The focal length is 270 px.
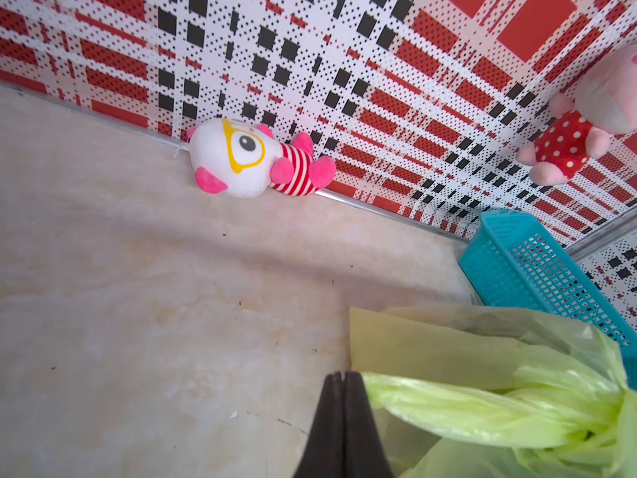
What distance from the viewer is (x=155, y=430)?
0.228 meters

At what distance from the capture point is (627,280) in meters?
0.586

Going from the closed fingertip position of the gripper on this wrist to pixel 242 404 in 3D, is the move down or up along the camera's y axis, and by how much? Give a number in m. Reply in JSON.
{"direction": "down", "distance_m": 0.096}

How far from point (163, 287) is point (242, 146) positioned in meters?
0.173

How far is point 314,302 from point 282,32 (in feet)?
1.069

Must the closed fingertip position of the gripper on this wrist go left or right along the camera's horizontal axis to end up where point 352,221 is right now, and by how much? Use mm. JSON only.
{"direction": "right", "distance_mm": 55}

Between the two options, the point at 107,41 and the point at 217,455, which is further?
the point at 107,41

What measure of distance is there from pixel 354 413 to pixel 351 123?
435mm

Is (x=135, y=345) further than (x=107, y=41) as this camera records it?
No

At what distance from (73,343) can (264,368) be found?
0.160 m

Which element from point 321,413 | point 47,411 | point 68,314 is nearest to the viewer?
point 321,413

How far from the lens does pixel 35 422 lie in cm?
20.9

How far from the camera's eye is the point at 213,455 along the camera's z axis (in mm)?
232

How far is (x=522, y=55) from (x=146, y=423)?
59.2 cm

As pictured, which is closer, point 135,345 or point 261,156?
point 135,345

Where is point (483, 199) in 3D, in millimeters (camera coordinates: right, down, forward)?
(381, -84, 586)

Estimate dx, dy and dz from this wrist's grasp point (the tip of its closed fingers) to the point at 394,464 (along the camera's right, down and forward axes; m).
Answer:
(0.060, 0.138, 0.140)

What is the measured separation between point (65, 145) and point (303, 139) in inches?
11.60

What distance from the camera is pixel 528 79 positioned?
382 millimetres

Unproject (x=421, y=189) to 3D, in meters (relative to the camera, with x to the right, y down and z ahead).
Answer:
(0.224, -0.099, 0.560)

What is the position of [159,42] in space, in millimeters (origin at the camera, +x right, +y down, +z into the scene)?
(-196, -230, 351)

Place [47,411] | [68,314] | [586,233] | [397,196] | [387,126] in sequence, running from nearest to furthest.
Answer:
[47,411], [68,314], [387,126], [397,196], [586,233]

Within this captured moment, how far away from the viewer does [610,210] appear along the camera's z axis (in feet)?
1.949

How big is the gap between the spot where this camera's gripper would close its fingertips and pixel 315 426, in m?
0.026

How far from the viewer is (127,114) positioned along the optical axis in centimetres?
42.0

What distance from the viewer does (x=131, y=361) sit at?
24.8 centimetres

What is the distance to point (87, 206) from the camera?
0.309 meters
